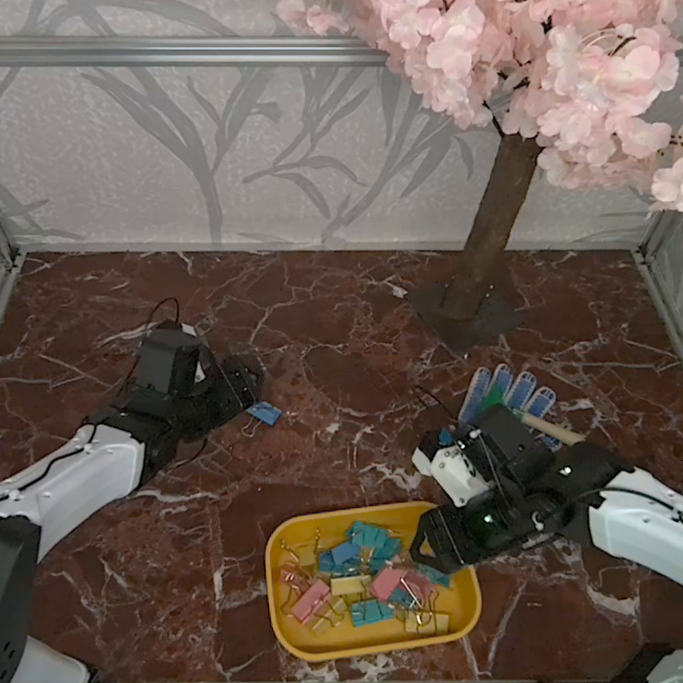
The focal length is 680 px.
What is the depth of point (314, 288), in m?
1.175
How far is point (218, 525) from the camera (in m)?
0.905
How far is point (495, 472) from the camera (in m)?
0.667
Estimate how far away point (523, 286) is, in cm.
117.9
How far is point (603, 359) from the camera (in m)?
1.082
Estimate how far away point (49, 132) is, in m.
1.083
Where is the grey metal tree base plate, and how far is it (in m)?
(464, 304), 1.097 m
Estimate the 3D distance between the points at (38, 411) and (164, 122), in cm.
49.2
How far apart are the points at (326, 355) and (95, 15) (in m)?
0.601
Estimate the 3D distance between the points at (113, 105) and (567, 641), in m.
0.969
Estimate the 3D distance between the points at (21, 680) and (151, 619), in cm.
30.9
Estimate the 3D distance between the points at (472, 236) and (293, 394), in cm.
35.6
